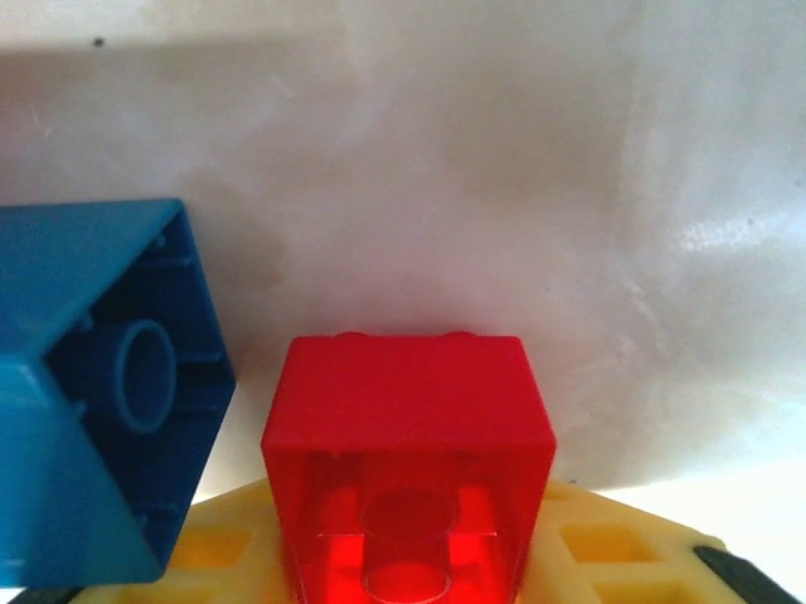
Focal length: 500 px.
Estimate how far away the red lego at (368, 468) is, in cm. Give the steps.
Real span ~ 3.1 cm
Endpoints: (267, 468), (548, 468)
Span in pixels = 548 - 267 = 281 px
Depth = focal length * real span / span in pixels = 500 * 3.1 / 281 = 5.5 cm
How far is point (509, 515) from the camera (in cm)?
6.0
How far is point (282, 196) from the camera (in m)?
0.062
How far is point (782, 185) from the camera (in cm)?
6.2
